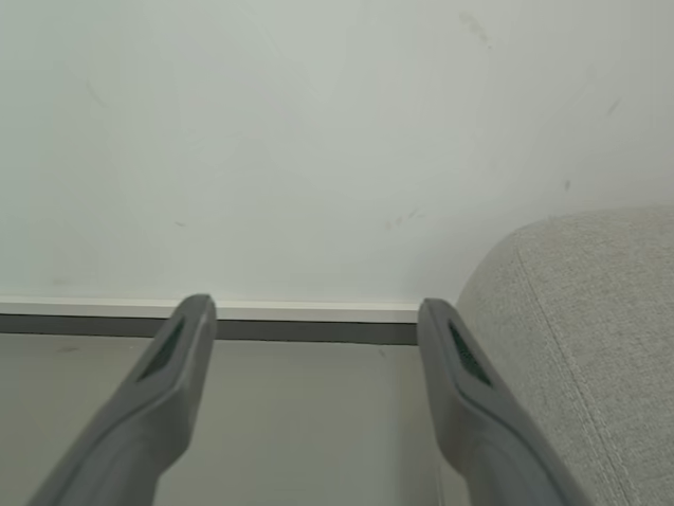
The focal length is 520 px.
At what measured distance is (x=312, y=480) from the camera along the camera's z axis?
1.906 ft

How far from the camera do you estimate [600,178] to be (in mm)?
619

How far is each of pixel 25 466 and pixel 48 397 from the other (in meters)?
0.111

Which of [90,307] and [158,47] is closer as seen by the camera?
[158,47]

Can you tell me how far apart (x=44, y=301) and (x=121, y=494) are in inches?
31.78

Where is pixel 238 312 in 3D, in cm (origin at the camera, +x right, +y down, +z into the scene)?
(-14.3, 8.7, 74.2)

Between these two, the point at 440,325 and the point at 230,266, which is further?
the point at 230,266

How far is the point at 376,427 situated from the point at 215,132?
410 mm

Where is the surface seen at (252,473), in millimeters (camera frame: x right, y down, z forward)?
(-100, 257, 589)

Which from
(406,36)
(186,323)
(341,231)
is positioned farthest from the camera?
(341,231)

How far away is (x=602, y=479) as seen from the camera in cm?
22.4

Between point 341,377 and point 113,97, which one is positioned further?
point 341,377

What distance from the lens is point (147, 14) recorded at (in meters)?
0.556

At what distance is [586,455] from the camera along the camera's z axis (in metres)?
0.236

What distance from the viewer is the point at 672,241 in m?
0.328

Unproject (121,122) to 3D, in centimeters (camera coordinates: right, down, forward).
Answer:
(-25.8, -15.5, 61.7)

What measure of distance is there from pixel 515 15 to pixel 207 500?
1.998 ft

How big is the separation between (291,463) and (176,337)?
556mm

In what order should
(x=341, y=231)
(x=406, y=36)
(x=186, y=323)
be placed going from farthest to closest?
(x=341, y=231) → (x=406, y=36) → (x=186, y=323)

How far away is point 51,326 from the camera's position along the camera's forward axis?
786 millimetres

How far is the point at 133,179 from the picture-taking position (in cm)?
65.7

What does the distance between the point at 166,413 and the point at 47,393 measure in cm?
74.0

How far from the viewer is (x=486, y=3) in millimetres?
533
